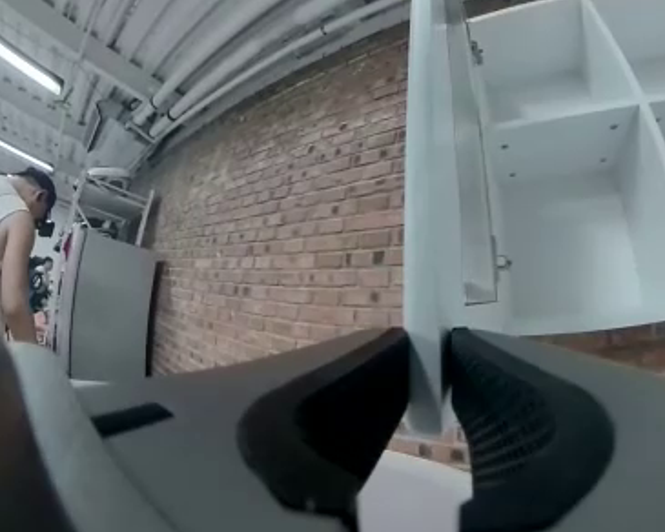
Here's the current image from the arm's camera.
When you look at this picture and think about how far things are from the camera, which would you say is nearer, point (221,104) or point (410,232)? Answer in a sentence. Checking point (221,104) against point (410,232), the one with less depth is point (410,232).
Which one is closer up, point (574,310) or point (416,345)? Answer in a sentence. Looking at point (574,310) and point (416,345), the camera sits closer to point (416,345).
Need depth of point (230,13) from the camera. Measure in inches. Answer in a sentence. From the viewpoint of this photo, point (230,13) is 54.1 inches away.
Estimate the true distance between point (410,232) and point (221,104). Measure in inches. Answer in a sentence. The distance separating point (410,232) and point (221,104) is roughly 94.3 inches.
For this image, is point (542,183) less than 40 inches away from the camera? yes
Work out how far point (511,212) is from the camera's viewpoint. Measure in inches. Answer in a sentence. From the viewpoint of this photo, point (511,212) is 20.2 inches away.
